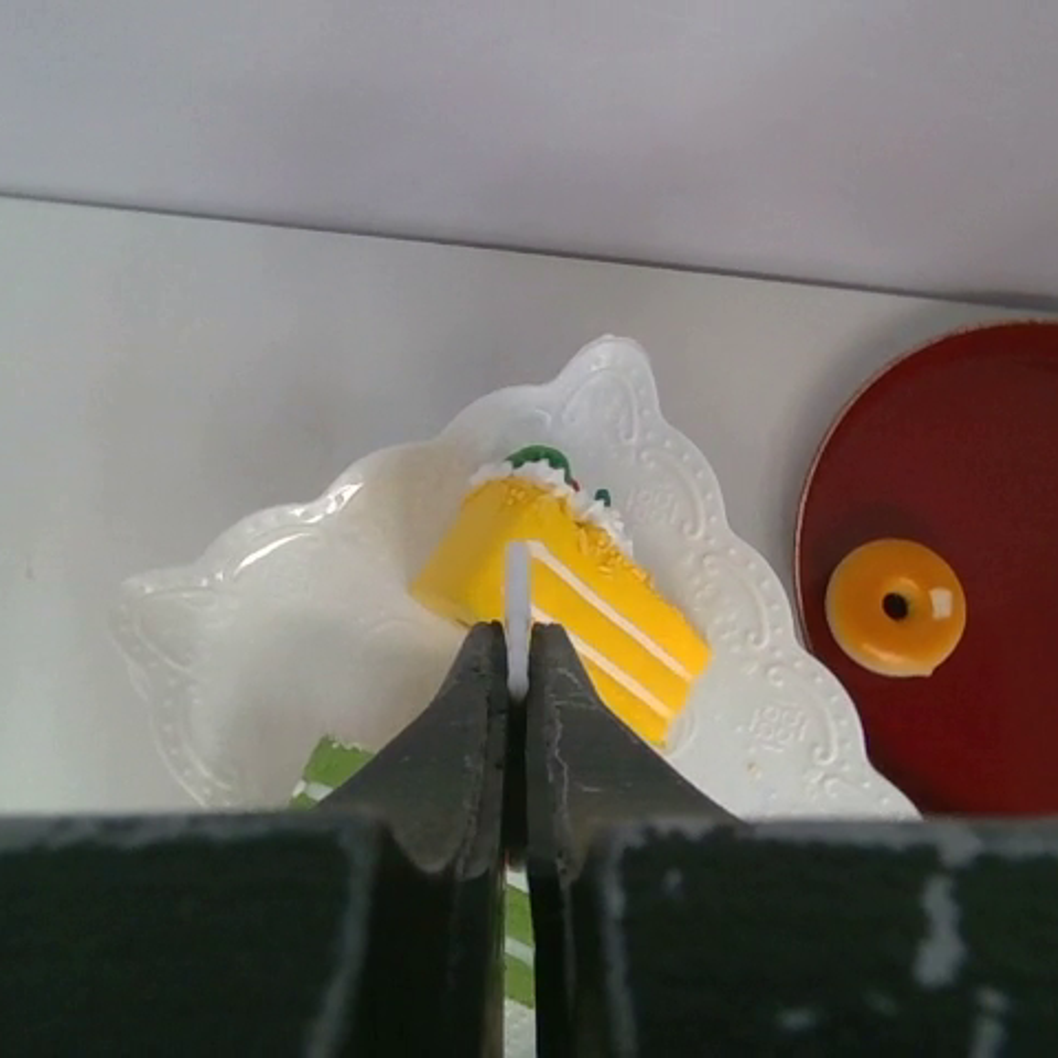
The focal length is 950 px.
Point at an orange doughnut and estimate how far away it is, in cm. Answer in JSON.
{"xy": [893, 589], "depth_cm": 47.4}
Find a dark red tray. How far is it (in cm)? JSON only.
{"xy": [1037, 450], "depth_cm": 52.7}
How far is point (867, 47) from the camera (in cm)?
38.4
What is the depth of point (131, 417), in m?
0.511
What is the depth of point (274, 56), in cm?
41.9
